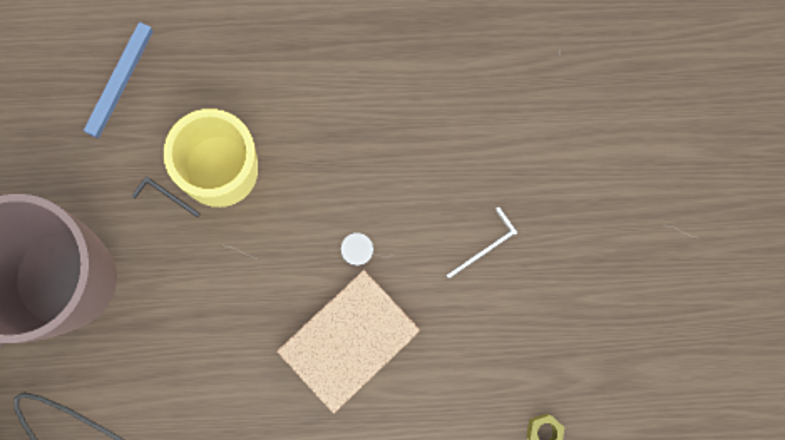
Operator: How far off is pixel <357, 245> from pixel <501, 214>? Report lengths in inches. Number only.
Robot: 3.7
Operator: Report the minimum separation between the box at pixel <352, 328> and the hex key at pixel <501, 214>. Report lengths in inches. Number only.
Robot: 1.4
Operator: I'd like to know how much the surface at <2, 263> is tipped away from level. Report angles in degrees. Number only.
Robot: 83
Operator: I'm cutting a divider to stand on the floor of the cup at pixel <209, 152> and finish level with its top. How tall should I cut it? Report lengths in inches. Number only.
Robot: 1.6
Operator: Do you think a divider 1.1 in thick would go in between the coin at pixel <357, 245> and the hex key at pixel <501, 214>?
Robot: yes
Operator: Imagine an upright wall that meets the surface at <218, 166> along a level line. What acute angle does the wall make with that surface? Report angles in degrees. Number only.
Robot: 90
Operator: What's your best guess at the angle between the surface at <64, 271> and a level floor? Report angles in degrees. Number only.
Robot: 0
